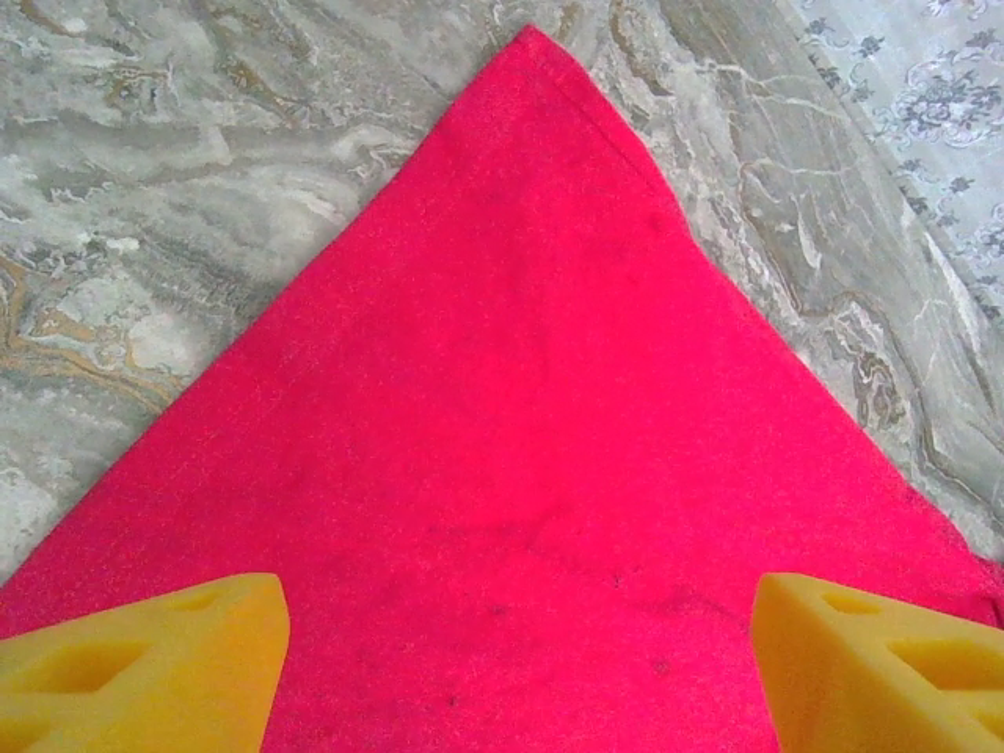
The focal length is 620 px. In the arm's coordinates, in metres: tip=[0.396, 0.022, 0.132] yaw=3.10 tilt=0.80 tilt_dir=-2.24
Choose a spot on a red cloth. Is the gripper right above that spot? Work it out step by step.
Red cloth: at (518, 451)
Where the gripper would land: (327, 547)
Offset right in the image: about 0.067 m
Offset up in the image: about 0.032 m
Image right, in the arm's axes = (cos(yaw), sin(yaw)) = (cos(3.10), sin(3.10)) = (-0.999, 0.042)
Image up, in the arm's axes = (-sin(yaw), cos(yaw)) = (-0.042, -0.999)
Move = offset right * image right + offset up * image up = 0.067 * (-0.999, 0.042) + 0.032 * (-0.042, -0.999) = (-0.068, -0.029) m
Goal = tip + move = (0.396, 0.022) + (-0.068, -0.029) = (0.328, -0.007) m
Distance to move = sqrt((-0.068)^2 + (-0.029)^2) = 0.074 m
Lined up (within 0.02 m)? 0.074 >= 0.02, so no
